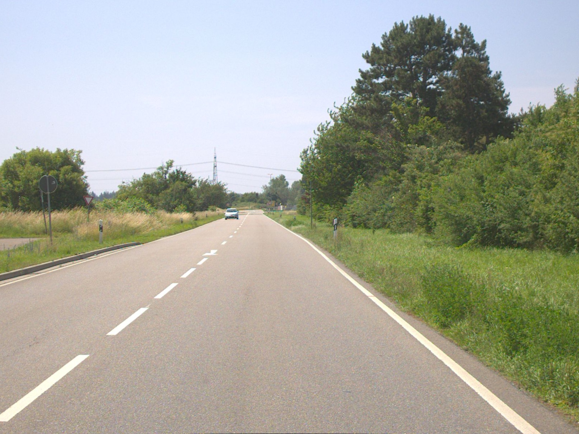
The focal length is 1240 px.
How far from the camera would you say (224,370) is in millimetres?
11442

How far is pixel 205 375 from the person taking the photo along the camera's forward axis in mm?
11169

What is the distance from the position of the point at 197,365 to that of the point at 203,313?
5791 mm

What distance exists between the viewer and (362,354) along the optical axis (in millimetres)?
12537

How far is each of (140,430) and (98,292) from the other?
45.6 ft

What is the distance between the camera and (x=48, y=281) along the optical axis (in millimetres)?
26126

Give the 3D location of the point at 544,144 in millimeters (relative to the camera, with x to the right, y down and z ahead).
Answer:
(6842, -1918, 33293)

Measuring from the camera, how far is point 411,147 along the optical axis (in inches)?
2956

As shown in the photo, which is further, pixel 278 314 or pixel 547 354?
pixel 278 314

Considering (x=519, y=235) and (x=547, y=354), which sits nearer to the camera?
(x=547, y=354)

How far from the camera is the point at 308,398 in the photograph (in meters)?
9.85

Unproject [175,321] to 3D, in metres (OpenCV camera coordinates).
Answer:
(-1.51, 1.38, 16.41)

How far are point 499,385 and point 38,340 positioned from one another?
6.10 meters

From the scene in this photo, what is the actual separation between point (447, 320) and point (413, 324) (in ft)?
1.53

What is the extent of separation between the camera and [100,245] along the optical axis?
43736 mm

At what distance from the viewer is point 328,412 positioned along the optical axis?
29.9 feet

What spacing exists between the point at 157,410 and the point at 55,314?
8842 millimetres

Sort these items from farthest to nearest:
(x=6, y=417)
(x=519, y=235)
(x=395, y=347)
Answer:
1. (x=519, y=235)
2. (x=395, y=347)
3. (x=6, y=417)

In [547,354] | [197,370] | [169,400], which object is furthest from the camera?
[197,370]

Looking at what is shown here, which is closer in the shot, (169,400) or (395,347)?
(169,400)

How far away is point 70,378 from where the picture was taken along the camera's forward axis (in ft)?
36.1

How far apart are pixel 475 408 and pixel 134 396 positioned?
274 cm

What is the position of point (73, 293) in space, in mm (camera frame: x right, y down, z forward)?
(-3887, 1363, 22268)
